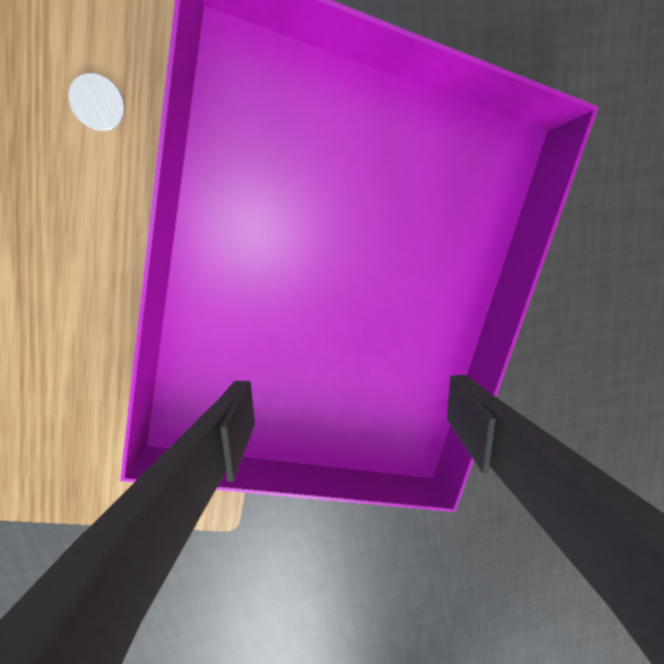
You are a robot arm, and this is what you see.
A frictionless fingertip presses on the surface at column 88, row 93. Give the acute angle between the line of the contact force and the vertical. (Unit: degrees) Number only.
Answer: 0
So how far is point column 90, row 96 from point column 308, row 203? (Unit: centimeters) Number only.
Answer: 11.7
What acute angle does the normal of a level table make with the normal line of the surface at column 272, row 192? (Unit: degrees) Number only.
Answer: 0
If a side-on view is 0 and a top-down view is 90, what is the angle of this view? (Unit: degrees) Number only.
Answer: 74
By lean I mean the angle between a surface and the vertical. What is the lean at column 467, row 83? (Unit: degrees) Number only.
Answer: 0
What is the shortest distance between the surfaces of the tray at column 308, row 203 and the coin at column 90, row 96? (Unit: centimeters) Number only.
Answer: 2.9
